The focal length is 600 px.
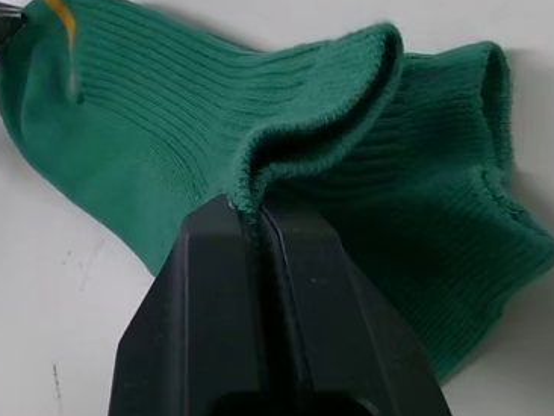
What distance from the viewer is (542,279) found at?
13.1 centimetres

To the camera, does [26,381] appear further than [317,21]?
Yes

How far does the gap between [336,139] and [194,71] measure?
0.307 feet

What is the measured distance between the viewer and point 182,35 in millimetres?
195

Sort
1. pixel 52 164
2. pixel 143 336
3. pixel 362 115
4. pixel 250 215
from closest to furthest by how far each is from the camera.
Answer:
pixel 143 336 → pixel 250 215 → pixel 362 115 → pixel 52 164

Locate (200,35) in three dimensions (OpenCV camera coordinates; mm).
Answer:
(-26, -58, 194)

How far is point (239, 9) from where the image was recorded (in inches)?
8.06

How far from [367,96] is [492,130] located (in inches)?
1.43

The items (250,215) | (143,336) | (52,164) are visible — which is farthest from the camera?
(52,164)

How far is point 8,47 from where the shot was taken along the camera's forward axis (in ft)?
0.791

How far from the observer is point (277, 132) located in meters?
0.103

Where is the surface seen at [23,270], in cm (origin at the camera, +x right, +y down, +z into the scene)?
(-11.7, 2.9, 26.5)

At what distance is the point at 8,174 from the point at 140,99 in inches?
5.13

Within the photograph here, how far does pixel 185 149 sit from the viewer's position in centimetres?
18.4

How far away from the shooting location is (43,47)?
0.233 m

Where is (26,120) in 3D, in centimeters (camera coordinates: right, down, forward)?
(-10.6, -3.7, 23.8)

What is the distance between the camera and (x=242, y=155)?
97 millimetres

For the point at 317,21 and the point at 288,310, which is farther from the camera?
the point at 317,21

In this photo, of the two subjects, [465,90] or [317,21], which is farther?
[317,21]

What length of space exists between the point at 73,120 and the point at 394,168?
0.141 m

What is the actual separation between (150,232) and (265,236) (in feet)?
0.380

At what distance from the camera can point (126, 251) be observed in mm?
223
